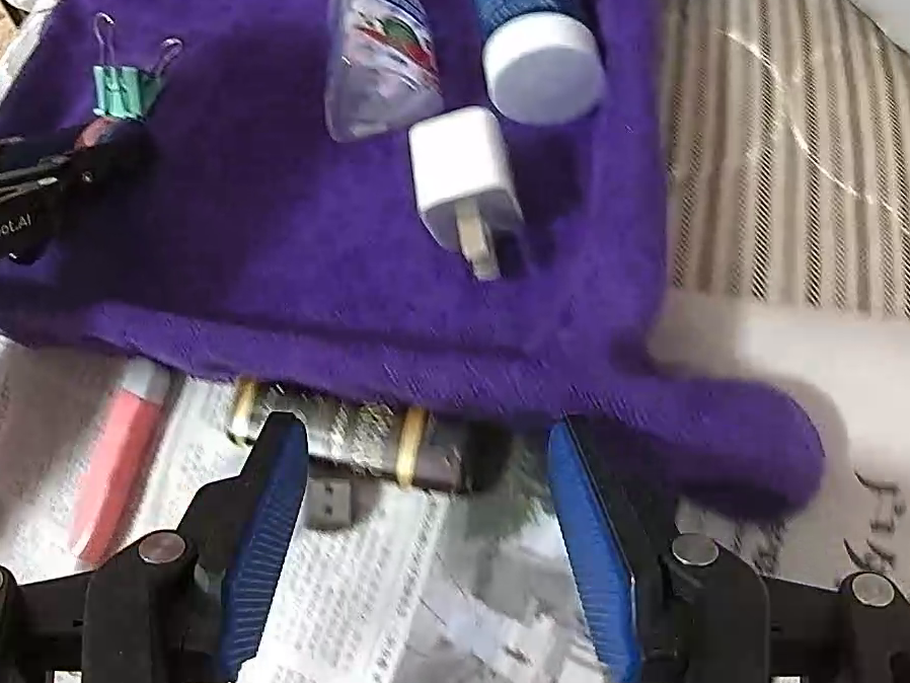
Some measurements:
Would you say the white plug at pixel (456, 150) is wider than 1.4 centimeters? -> Yes
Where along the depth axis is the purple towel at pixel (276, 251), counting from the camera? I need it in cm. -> 21.0
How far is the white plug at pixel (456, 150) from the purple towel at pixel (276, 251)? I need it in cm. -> 7.7
